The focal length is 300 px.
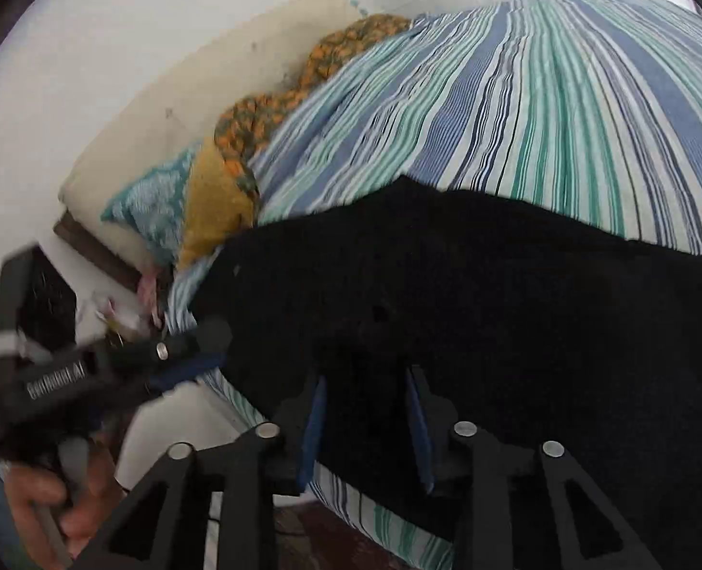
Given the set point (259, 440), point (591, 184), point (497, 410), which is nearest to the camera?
point (259, 440)

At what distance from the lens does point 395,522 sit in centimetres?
10.9

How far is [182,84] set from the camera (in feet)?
2.302

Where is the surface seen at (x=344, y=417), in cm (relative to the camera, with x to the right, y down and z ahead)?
(-0.4, 7.7, 15.9)

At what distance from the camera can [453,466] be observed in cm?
6.3

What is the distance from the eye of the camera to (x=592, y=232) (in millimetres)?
128

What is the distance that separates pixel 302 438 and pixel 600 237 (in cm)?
18.1

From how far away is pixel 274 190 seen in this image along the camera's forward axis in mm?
558

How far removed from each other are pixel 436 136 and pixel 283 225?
0.714 ft

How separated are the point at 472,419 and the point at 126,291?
105.3 cm

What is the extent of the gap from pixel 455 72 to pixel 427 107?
0.464 feet

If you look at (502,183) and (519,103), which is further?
(519,103)

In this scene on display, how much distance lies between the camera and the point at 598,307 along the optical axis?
0.114 metres

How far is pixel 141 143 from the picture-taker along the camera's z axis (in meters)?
0.660

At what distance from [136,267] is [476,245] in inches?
37.37

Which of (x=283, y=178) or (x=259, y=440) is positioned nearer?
(x=259, y=440)

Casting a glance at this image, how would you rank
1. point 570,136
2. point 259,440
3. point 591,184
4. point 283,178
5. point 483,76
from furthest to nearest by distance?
point 283,178 → point 483,76 → point 570,136 → point 591,184 → point 259,440

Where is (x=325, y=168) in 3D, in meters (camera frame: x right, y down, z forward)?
(-0.044, -0.196, 0.470)

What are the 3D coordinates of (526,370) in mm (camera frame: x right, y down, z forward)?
(86, 41, 122)

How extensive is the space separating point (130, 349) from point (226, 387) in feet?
0.594

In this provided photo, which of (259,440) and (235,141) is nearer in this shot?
(259,440)

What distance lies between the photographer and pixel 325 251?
27.3 centimetres

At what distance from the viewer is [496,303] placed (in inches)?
6.13
